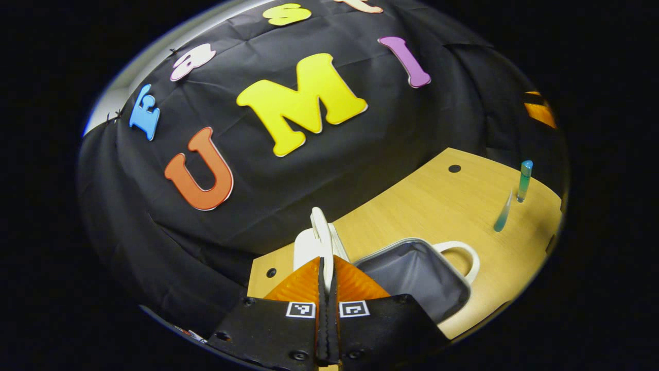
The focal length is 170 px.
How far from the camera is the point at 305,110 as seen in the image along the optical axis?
1.324 feet

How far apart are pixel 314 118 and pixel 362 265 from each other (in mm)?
462

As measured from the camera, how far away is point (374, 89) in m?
0.399

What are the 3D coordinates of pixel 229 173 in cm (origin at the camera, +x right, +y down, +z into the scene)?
(-32.1, -5.1, 46.0)

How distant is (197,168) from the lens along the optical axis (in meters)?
0.425

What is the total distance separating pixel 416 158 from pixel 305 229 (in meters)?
0.539

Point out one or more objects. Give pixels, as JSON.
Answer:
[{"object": "small white suitcase", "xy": [412, 273]}]

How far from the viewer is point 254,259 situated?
0.667m

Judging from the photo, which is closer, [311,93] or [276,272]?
[311,93]

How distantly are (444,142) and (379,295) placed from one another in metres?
0.759

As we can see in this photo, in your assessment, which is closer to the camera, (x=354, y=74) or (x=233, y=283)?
(x=354, y=74)

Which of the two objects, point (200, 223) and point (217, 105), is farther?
point (200, 223)

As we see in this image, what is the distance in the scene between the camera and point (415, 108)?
0.477 m

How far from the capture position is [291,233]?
60.6 cm

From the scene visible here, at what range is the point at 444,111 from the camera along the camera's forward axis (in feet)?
1.654

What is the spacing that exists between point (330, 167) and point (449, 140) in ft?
1.914

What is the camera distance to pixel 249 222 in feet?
1.802

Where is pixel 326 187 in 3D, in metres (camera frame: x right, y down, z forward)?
(-0.009, 0.000, 0.548)
